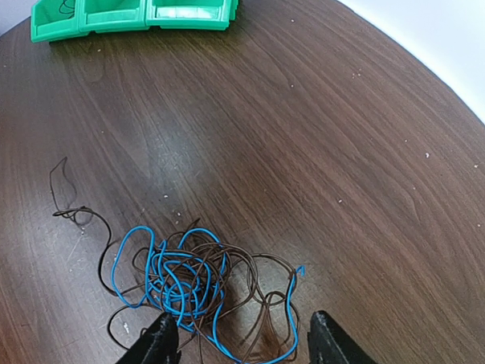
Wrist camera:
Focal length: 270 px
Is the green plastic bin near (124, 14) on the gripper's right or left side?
Left.

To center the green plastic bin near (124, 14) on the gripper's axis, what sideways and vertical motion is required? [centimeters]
Left by 17.1 cm, then up by 18.1 cm.

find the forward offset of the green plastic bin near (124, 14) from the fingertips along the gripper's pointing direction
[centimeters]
Roughly 33.0 cm.

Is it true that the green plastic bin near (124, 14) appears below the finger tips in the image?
No.

